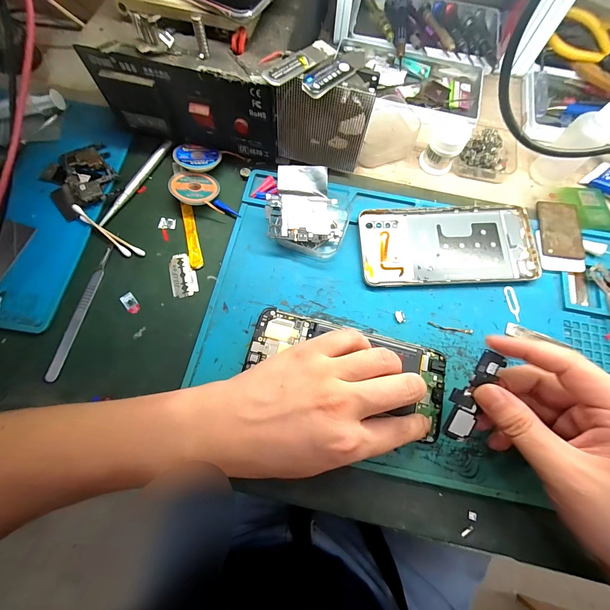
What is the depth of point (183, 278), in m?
0.27
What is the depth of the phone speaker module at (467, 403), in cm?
20.5
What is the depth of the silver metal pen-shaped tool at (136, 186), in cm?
29.0
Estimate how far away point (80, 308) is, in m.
0.25
